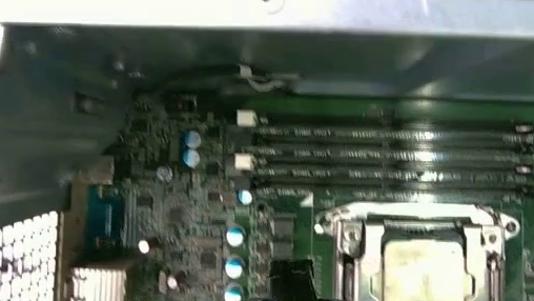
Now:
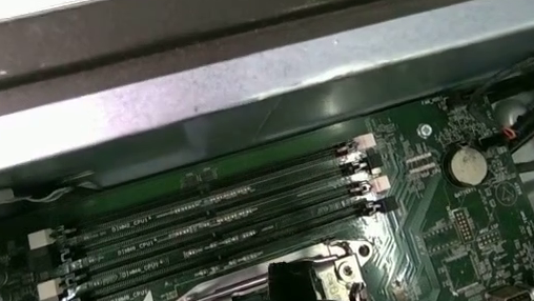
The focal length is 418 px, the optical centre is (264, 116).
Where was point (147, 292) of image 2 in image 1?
[310, 193]
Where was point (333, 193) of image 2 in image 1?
[501, 165]
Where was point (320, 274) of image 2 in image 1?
[466, 231]
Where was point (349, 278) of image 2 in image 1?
[491, 246]
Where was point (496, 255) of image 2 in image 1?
out of view
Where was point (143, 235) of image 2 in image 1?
[319, 145]
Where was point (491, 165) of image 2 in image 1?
out of view
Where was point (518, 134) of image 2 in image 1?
out of view
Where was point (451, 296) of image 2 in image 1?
out of view
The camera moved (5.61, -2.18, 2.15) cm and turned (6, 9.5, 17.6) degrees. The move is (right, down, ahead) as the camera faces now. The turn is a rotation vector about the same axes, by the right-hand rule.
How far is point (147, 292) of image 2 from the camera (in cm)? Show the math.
Same point in image 1: (310, 193)
Lens distortion: small
Without the rotation = (310, 193) rotated by (-6, -9.5, -17.6) degrees = (270, 230)
Parallax in x = 270 - 147 = 123 px
Pixels from centre = 270 - 264 = 6 px
Depth = (focal length × move right - pixels from centre × move ahead) / parallax = (418 × 5.61 - 6 × 2.15) / 123 = (2344.98 - 12.9) / 123 = 2332.08 / 123 = 19.0 cm
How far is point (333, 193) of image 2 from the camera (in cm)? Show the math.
Same point in image 1: (501, 165)
Lens distortion: small
Without the rotation = (501, 165) rotated by (-6, -9.5, -17.6) degrees = (429, 145)
Parallax in x = 429 - 333 = 96 px
Pixels from centre = 429 - 264 = 165 px
Depth = (focal length × move right - pixels from centre × move ahead) / parallax = (418 × 5.61 - 165 × 2.15) / 96 = (2344.98 - 354.75) / 96 = 1990.23 / 96 = 20.7 cm
